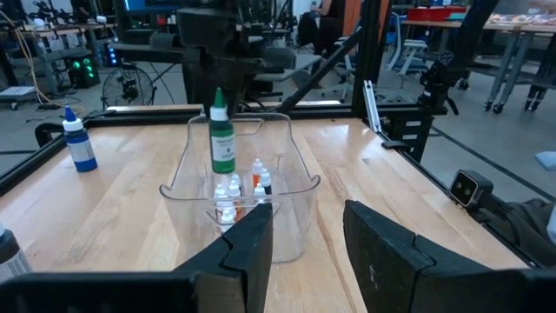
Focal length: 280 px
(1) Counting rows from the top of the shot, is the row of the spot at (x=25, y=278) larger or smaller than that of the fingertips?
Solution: larger
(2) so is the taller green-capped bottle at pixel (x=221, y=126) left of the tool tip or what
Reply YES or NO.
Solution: YES
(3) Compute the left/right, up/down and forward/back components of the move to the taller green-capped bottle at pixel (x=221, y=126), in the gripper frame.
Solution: 3.5 inches to the left; 1.2 inches down; 10.3 inches forward
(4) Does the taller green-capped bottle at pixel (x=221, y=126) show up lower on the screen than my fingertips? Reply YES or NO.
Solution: NO
